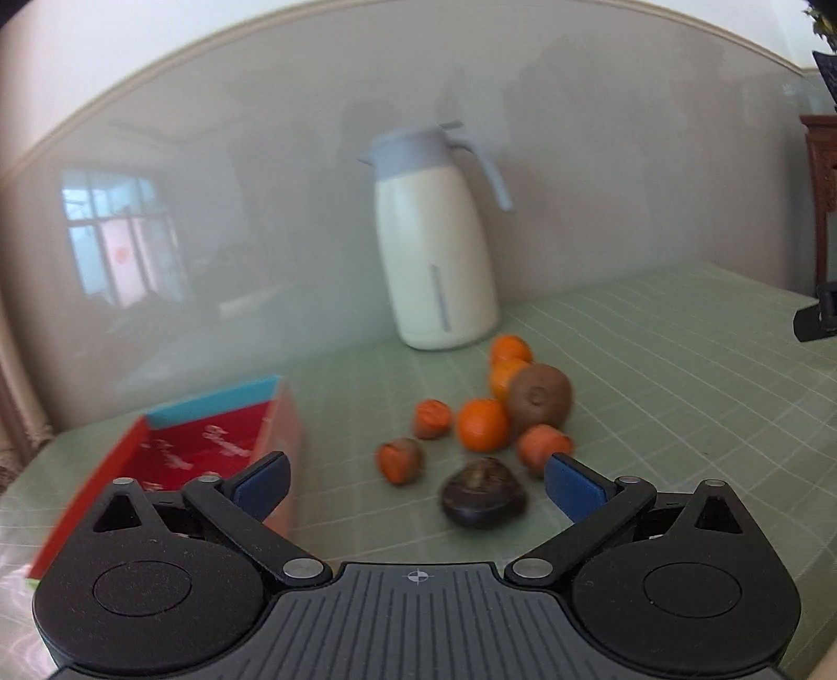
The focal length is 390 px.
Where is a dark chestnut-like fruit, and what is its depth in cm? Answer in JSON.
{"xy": [483, 493], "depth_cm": 19.6}
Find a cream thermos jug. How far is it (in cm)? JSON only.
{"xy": [437, 251], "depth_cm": 42.0}
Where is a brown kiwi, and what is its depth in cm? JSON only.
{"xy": [539, 395], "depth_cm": 23.8}
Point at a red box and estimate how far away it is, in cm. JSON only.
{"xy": [173, 450], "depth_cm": 34.0}
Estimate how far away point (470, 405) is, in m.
0.27
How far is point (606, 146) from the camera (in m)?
0.52
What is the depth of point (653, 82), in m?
0.48
